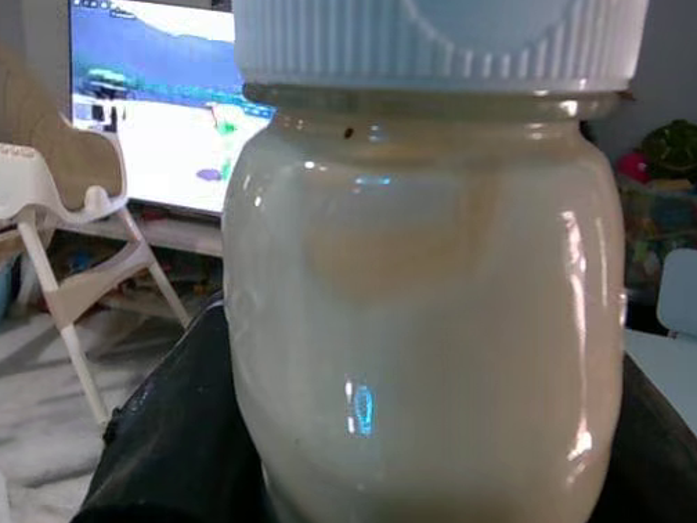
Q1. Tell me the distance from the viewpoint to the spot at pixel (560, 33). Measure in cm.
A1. Its depth is about 6.6 centimeters.

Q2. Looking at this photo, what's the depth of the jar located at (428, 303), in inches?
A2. It's roughly 2.7 inches from the lens.

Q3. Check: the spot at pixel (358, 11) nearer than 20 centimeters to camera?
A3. Yes

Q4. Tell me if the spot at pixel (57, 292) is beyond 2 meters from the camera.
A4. No

